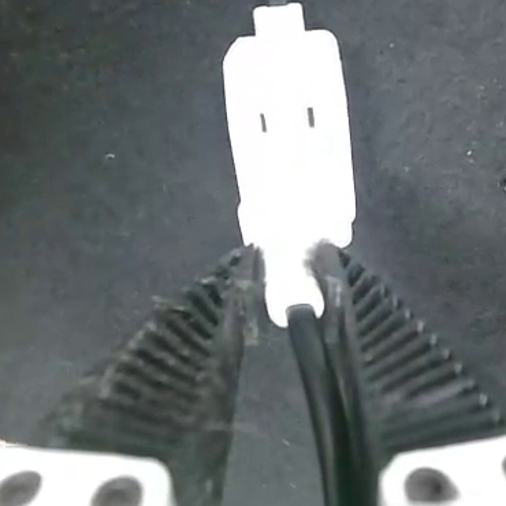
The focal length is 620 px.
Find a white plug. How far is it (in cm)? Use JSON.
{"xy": [283, 71], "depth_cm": 14.3}
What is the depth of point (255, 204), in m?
0.14
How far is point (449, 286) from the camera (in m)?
0.19
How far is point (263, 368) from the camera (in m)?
0.20
